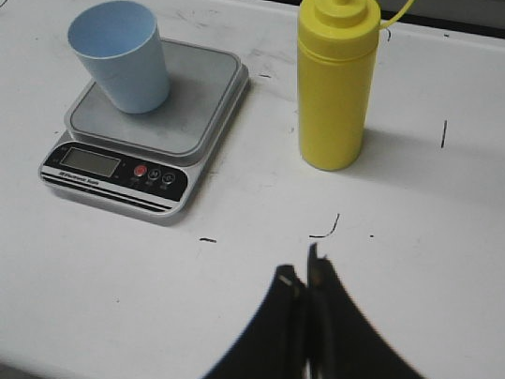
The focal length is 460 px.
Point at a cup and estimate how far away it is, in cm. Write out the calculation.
Location: (113, 37)
Opposite edges: (94, 77), (159, 32)
Size in pixels = √((159 - 94)² + (77 - 32)²) = 79 px
Real size ≈ 6.8 cm
Distance = focal length × real size / size in pixels = 460 × 6.8 / 79 = 39.6 cm
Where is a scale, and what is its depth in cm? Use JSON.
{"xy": [134, 164], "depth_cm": 43.7}
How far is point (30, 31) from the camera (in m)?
0.58
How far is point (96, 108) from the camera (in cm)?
45.7
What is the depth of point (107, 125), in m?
0.45
